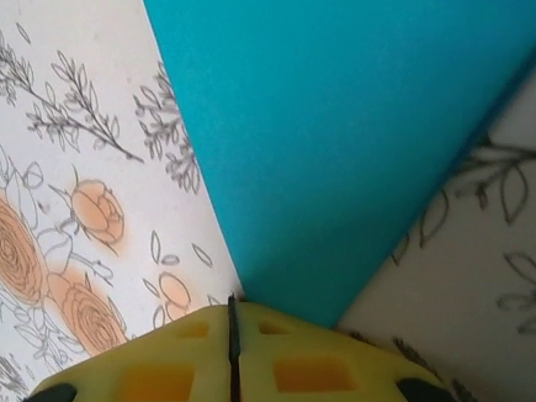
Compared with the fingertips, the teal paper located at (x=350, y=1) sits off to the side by 0.014 m to the right.
